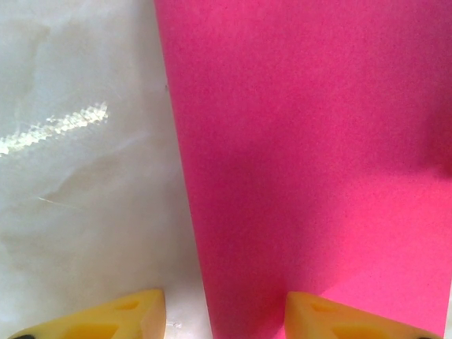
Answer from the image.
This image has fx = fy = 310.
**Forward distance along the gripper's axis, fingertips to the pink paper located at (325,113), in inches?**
Approx. 0.5 in.

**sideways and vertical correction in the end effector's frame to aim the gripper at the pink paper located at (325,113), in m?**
It's 0.026 m to the right and 0.055 m up.

